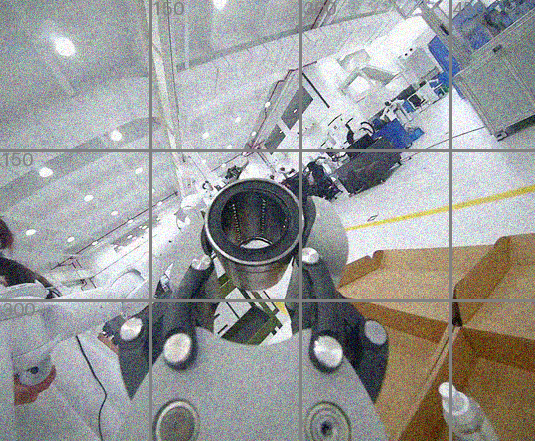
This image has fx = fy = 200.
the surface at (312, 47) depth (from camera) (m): 4.24
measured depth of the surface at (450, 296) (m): 0.34
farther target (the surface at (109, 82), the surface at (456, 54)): surface at (109, 82)
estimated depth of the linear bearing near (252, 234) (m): 0.15
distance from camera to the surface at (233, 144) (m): 6.84
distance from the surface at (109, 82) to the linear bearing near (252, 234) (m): 3.59
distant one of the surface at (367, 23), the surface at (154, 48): surface at (367, 23)
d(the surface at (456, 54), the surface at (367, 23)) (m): 4.02
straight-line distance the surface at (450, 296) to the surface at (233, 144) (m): 7.07
